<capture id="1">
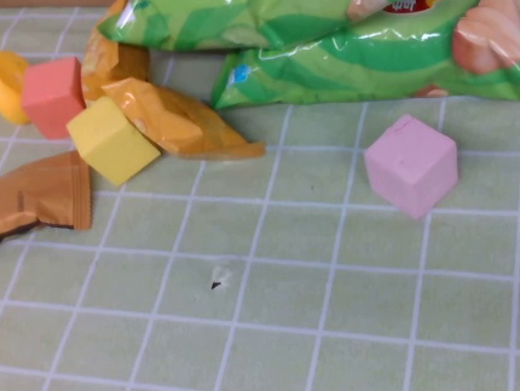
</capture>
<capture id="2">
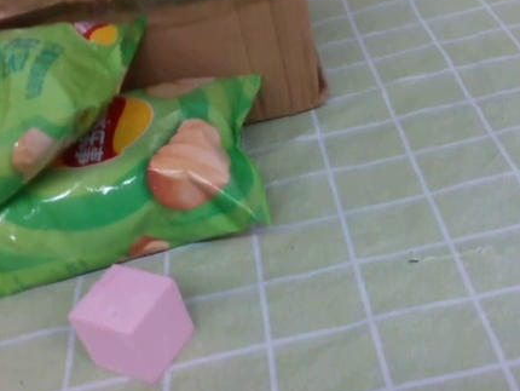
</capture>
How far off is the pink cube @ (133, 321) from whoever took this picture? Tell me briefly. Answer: The depth is 314 mm.
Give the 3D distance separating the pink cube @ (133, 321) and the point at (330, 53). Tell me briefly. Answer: 293 mm
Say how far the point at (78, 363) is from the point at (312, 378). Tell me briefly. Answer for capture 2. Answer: Around 114 mm, point to point.
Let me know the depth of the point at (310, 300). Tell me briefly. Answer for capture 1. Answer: 386 mm from the camera.
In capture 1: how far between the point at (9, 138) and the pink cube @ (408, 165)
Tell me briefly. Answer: Just about 285 mm.
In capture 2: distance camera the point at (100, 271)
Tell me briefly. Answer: 399 mm from the camera.
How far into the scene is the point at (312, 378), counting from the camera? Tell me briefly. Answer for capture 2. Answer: Roughly 312 mm from the viewpoint.
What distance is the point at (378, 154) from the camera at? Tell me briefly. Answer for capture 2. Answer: Maybe 430 mm.
